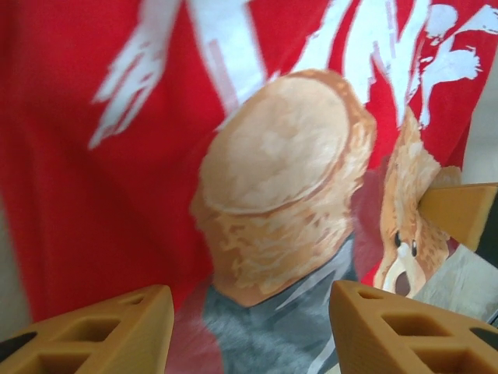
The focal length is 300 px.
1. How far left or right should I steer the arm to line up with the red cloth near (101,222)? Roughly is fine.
left: 4 cm
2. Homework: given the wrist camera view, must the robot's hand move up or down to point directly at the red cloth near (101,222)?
up
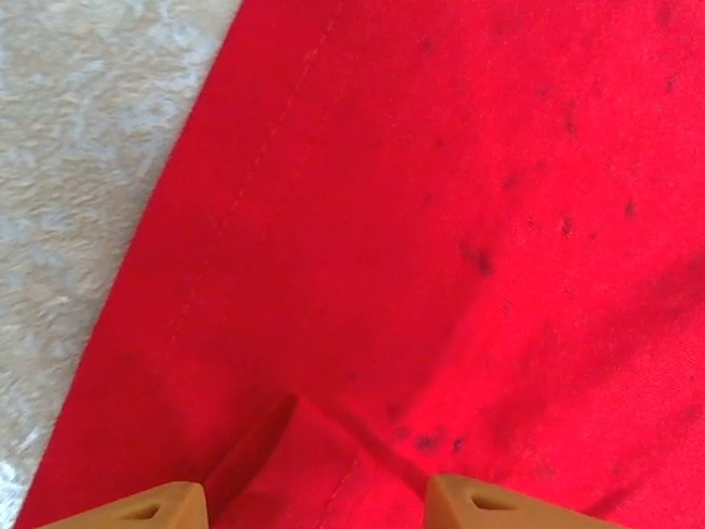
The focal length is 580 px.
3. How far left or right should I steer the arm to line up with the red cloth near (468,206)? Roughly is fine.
right: 3 cm
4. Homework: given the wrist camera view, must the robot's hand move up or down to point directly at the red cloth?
up
